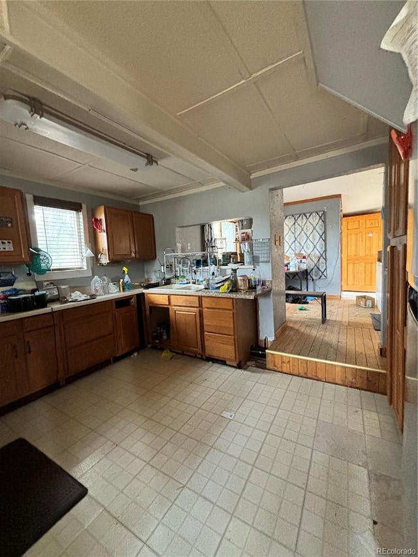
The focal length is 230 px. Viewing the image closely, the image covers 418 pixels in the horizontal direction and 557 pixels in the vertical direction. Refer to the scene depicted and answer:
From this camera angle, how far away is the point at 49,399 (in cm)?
225

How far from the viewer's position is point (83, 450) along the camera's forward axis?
1.62 metres

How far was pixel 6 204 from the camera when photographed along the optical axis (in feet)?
7.57

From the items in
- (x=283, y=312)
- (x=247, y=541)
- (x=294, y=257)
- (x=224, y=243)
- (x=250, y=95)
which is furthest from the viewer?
(x=294, y=257)

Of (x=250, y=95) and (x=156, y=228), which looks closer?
(x=250, y=95)

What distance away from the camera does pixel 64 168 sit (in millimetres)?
2514

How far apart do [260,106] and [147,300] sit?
2.61m

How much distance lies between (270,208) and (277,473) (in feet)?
8.41

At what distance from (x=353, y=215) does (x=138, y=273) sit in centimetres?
611

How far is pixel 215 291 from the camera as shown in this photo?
2779 millimetres

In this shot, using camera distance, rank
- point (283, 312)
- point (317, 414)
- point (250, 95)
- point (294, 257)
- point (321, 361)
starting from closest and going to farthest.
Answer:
point (250, 95), point (317, 414), point (321, 361), point (283, 312), point (294, 257)

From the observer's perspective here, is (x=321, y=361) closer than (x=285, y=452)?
No

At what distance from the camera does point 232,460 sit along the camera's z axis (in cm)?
150

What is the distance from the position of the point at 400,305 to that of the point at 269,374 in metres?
1.54

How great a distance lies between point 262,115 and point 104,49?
1.11 metres

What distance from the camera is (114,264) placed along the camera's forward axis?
361 centimetres

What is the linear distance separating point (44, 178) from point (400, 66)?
332cm

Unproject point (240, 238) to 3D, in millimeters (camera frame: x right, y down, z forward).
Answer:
(428, -549, 3150)

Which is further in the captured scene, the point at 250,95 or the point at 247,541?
the point at 250,95

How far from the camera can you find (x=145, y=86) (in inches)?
53.9

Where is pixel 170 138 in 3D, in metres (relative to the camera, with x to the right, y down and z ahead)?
(-0.28, -1.02, 1.67)

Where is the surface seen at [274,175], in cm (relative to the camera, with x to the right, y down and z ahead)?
(79, -124, 276)

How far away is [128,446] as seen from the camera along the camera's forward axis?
1.64m
